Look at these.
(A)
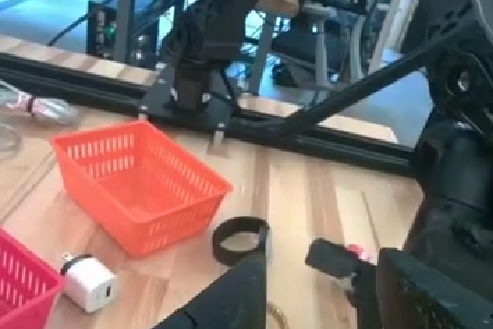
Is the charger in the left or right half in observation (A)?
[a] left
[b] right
[a] left

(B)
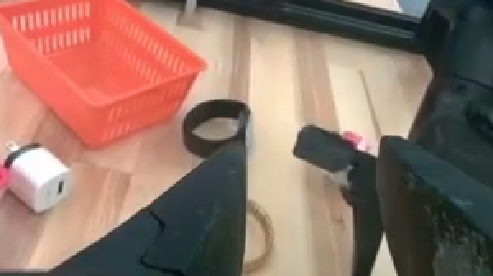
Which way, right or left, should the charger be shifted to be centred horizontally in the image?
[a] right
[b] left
[a] right

